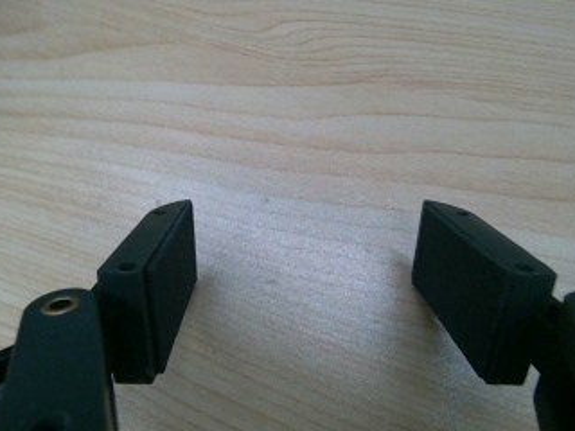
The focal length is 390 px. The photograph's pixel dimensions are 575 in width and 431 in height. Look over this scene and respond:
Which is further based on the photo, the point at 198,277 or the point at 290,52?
the point at 290,52

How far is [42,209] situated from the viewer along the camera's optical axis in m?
0.12

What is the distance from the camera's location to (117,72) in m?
0.15

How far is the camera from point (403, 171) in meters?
0.13

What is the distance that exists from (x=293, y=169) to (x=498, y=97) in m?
0.08

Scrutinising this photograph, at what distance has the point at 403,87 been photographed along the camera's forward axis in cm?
14.7

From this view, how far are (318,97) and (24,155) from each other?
0.345 ft

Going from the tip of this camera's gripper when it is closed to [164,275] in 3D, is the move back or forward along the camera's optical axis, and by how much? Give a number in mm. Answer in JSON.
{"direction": "back", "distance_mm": 38}

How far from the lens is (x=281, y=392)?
98 millimetres

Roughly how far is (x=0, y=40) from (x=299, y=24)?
125 mm

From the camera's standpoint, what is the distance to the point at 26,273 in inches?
4.31

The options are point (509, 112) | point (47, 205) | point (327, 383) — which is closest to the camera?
point (327, 383)

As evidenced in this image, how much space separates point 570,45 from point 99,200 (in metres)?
0.19

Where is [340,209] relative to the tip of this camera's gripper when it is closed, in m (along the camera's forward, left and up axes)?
(0.010, -0.012, 0.010)

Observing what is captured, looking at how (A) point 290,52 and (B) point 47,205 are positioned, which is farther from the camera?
(A) point 290,52

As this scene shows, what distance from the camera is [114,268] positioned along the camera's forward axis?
6.7cm

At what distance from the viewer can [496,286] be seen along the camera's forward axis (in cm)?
7.1

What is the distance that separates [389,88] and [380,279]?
0.246 feet

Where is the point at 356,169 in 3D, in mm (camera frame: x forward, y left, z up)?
(130, -23, 15)

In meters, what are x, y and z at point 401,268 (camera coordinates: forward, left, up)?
(0.114, -0.033, -0.015)

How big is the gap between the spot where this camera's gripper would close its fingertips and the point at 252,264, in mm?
16

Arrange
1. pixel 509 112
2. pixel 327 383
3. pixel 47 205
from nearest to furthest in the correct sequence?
pixel 327 383, pixel 47 205, pixel 509 112

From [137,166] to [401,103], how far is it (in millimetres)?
96

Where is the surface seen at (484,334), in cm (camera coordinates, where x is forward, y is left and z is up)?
(7.5, -3.7, -2.3)

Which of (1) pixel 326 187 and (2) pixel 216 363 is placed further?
(1) pixel 326 187

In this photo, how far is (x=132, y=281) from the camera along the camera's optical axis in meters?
0.07

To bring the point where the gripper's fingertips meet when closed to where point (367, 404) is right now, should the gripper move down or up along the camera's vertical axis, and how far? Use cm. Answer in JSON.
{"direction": "down", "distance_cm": 3.8}
